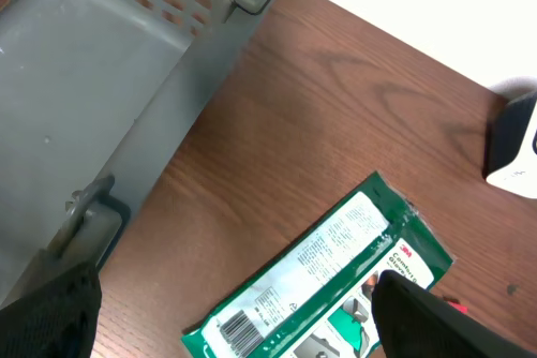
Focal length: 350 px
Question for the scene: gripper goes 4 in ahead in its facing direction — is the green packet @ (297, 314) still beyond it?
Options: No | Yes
Yes
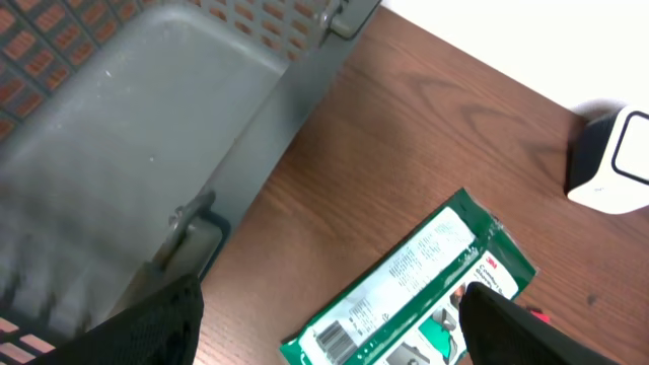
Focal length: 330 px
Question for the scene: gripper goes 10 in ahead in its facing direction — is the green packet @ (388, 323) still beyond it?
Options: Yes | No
No
